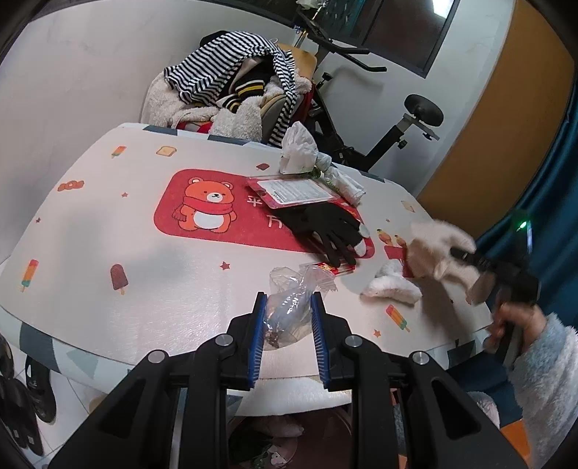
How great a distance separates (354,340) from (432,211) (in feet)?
2.633

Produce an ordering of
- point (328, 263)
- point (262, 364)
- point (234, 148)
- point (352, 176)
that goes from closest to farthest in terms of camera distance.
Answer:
point (262, 364) < point (328, 263) < point (234, 148) < point (352, 176)

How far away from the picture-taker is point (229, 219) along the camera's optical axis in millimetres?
336

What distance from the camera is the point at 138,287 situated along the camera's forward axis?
0.701ft

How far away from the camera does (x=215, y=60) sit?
2.069 feet

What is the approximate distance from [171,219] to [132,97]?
0.861 meters

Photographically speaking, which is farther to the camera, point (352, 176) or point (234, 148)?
point (352, 176)

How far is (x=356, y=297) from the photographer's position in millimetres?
308

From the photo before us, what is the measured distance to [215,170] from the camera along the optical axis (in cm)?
41.7

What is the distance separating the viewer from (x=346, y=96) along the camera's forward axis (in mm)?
1188

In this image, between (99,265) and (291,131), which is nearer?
(99,265)

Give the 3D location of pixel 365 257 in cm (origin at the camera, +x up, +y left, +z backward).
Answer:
(-3.9, -13.4, -37.6)

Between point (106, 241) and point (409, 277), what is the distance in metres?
0.501

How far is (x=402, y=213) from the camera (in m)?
0.551

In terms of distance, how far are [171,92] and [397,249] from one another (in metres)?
0.931

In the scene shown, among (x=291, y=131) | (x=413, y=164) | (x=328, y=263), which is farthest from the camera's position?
(x=413, y=164)

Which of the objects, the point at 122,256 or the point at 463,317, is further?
the point at 463,317

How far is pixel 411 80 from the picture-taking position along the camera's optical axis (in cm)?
92.0

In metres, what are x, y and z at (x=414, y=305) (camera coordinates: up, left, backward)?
(-0.121, -0.216, -0.330)

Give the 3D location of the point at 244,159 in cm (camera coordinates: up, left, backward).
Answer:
(16.8, 9.9, -48.3)

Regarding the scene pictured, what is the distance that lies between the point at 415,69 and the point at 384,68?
21.6cm

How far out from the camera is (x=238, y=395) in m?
0.178

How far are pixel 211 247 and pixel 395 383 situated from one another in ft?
0.893
